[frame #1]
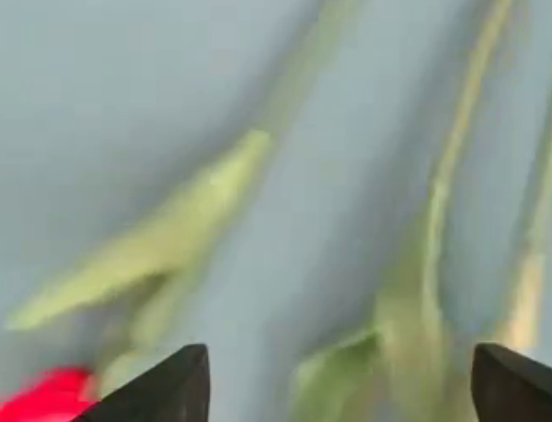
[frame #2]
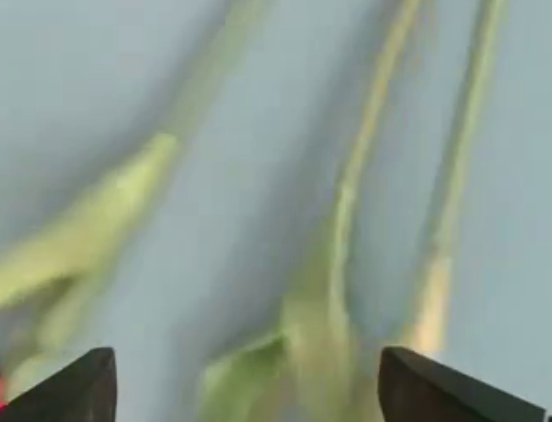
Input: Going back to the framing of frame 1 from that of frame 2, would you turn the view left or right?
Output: left
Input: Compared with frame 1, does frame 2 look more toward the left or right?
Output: right
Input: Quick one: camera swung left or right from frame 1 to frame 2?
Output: right
